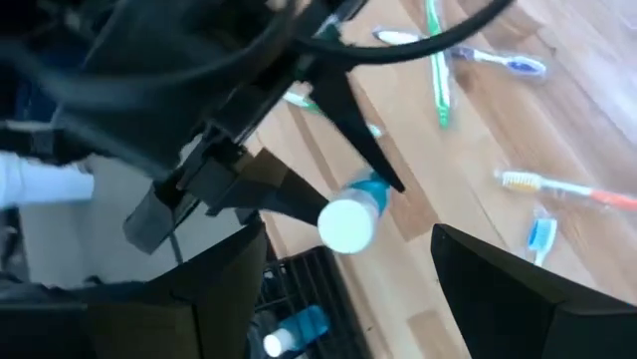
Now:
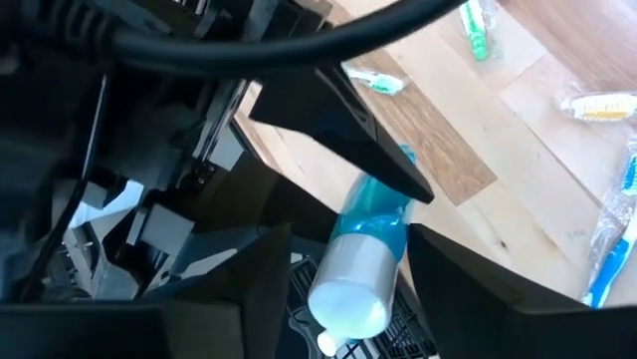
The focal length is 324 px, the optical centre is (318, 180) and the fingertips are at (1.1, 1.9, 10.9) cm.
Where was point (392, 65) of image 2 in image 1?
[377, 117]
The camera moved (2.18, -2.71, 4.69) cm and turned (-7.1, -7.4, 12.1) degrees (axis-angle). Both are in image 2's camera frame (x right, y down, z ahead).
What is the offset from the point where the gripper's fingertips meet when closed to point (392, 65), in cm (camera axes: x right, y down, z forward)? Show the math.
In image 1: (377, 117)
Lens distortion: small, but the point shifts too little to triangulate reliably
Depth by eye: about 31.5 cm
Right of the camera = (x - centre x) * depth / focal length = (392 - 318) * 31.5 / 324 = 7.2 cm
Down from the camera = (y - centre y) * depth / focal length = (65 - 180) * 31.5 / 324 = -11.2 cm
From the fingertips = (right, down, depth) - fingertips = (7.2, -11.2, 31.5) - (1.1, 1.9, 10.9) = (6.1, -13.1, 20.6) cm
Would closing now pinch that exact spot? no
